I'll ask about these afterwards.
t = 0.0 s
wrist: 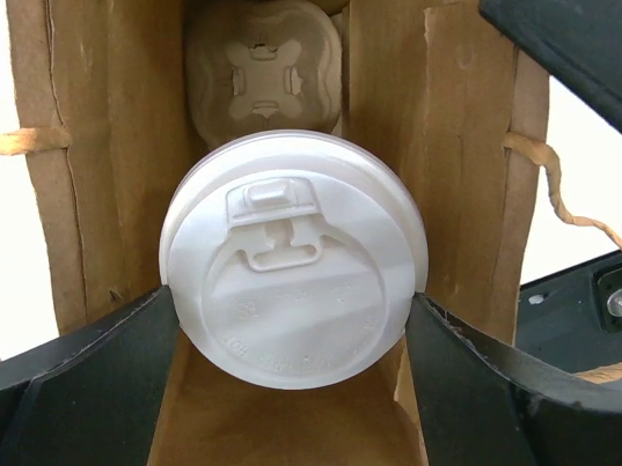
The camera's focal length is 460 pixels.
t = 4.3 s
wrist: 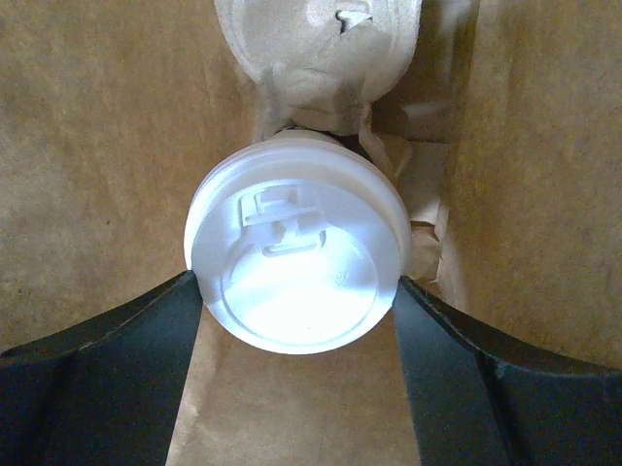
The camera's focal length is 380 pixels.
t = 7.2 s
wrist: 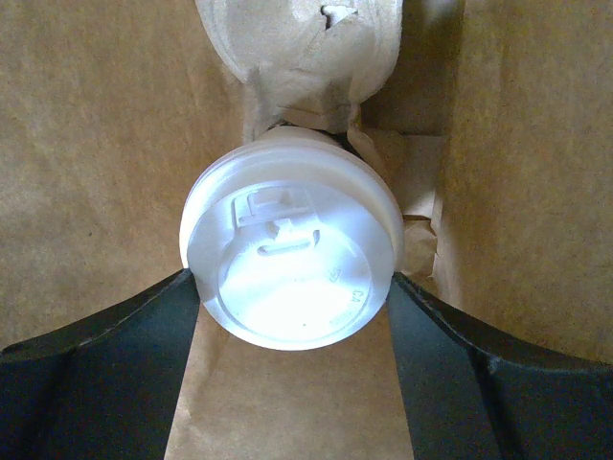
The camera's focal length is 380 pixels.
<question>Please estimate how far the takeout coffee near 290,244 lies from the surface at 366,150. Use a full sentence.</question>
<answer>Taking depth into account, the takeout coffee near 290,244 and the surface at 366,150 are 8.6 cm apart.</answer>
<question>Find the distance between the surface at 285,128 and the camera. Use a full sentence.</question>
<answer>Measured from the camera, the surface at 285,128 is 19.0 cm away.</answer>
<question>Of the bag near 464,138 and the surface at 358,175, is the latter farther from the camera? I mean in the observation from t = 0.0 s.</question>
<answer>no</answer>
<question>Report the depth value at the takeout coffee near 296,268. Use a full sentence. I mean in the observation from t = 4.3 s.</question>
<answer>From the lens, the takeout coffee near 296,268 is about 13.3 cm away.</answer>
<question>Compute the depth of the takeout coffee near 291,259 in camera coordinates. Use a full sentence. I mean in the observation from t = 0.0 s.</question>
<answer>From the look of it, the takeout coffee near 291,259 is 13.1 cm from the camera.</answer>
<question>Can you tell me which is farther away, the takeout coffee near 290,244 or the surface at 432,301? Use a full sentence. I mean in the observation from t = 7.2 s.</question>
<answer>When the takeout coffee near 290,244 and the surface at 432,301 are compared by camera distance, the farther is the takeout coffee near 290,244.</answer>
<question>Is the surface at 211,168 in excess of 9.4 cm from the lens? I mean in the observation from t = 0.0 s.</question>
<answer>yes</answer>
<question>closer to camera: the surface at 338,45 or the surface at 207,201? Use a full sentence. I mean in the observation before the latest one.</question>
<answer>When the surface at 338,45 and the surface at 207,201 are compared by distance to the camera, the closer is the surface at 207,201.</answer>
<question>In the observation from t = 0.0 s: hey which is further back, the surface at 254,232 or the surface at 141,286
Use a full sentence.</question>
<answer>Comparing the surface at 141,286 and the surface at 254,232, the more distant object is the surface at 141,286.</answer>
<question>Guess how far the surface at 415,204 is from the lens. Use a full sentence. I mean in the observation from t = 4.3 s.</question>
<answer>Looking through the camera, the surface at 415,204 is about 25.3 cm away.</answer>
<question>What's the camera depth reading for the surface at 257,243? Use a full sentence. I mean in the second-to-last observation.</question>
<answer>The distance from the camera to the surface at 257,243 is 13.0 cm.</answer>
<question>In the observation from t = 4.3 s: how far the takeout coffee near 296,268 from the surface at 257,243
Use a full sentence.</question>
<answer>From the takeout coffee near 296,268 to the surface at 257,243 it is 1.6 cm.</answer>
